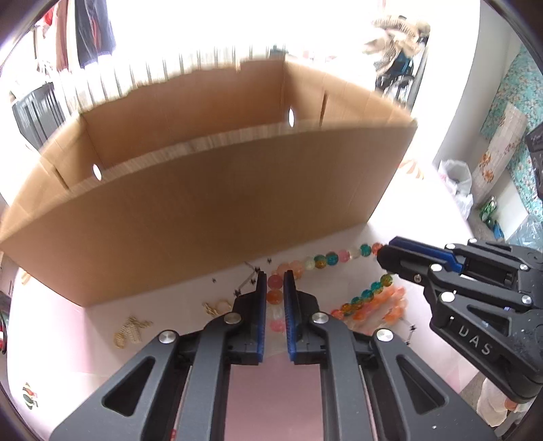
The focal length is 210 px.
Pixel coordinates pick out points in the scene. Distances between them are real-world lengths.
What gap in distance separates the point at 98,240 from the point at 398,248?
17.2 cm

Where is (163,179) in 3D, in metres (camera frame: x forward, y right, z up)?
(0.073, -0.042, 0.020)

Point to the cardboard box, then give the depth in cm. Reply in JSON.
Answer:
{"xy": [210, 204], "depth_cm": 9.5}

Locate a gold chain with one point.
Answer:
(217, 307)

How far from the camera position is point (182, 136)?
0.816 feet

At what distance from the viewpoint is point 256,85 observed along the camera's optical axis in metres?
0.232

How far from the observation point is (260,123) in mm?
276

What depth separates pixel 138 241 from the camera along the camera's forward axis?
0.095m

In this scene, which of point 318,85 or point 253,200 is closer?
point 253,200

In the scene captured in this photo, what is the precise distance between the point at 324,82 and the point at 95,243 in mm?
230

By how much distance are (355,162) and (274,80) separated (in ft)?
0.690

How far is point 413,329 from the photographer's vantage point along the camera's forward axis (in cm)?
12.5

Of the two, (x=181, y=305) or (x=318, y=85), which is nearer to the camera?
(x=181, y=305)

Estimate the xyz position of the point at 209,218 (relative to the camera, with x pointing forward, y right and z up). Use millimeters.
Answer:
(104, -32, 5)

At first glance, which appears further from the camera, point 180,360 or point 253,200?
point 253,200

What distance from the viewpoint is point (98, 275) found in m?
0.103

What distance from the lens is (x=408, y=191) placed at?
0.721 ft

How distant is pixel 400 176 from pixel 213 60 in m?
1.835

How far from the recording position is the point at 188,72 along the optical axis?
0.187 m
